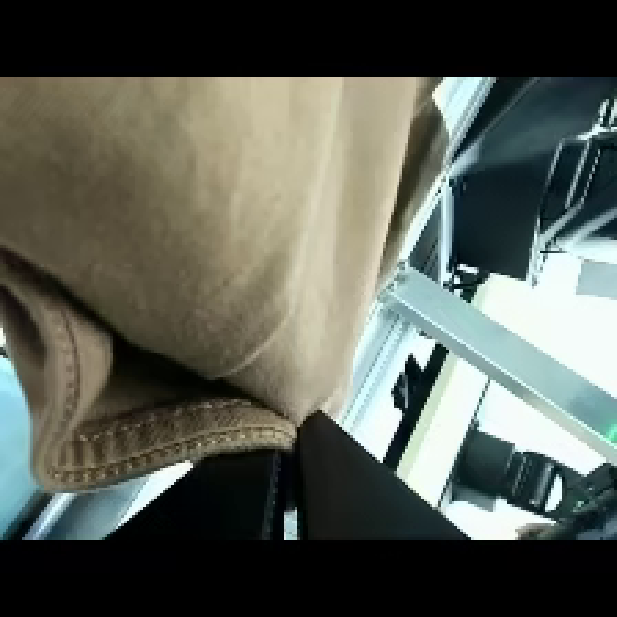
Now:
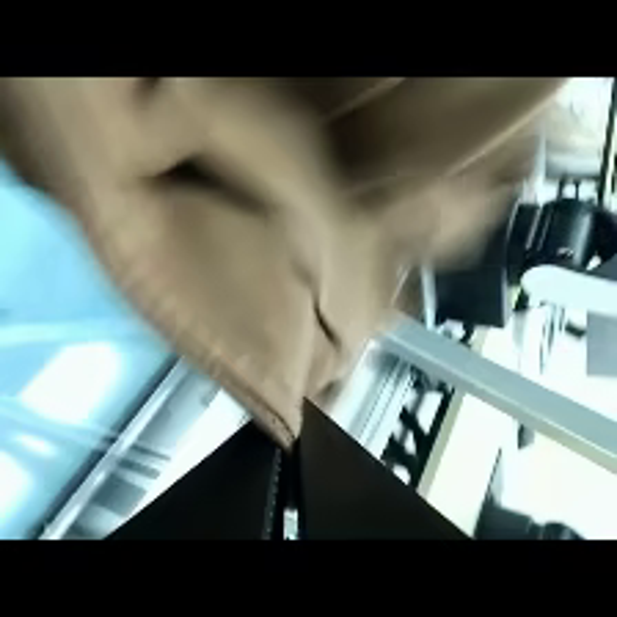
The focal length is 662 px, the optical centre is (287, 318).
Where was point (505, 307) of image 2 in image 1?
[531, 258]
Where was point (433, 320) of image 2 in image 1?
[447, 265]
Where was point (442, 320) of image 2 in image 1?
[455, 265]
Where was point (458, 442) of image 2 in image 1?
[454, 386]
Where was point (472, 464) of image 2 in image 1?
[463, 401]
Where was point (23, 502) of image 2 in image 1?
out of view
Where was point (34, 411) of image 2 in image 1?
out of view
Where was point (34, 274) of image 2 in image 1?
out of view
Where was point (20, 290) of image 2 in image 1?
out of view
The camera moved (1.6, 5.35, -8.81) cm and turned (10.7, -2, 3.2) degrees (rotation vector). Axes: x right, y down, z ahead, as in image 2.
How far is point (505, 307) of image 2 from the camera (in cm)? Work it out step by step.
In image 1: (531, 258)
Lens distortion: small
Corrected for the turn = (531, 258) rotated by (-10.7, 2, -3.2) degrees = (557, 368)
Disparity in y = 368 - 307 = 61 px
Pixels from centre = 368 - 318 = 50 px
Depth = (focal length · move down - pixels from centre · move ahead) / disparity = (662 · 5.35 - 50 · (-8.81)) / 61 = (3541.7 - (-440.5)) / 61 = 3982.2 / 61 = 65.3 cm
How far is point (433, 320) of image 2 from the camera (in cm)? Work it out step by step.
In image 1: (447, 265)
Lens distortion: small
Corrected for the turn = (447, 265) rotated by (-10.7, 2, -3.2) degrees = (472, 379)
Disparity in y = 379 - 320 = 59 px
Pixels from centre = 379 - 318 = 61 px
Depth = (focal length · move down - pixels from centre · move ahead) / disparity = (662 · 5.35 - 61 · (-8.81)) / 59 = (3541.7 - (-537.41)) / 59 = 4079.11 / 59 = 69.1 cm
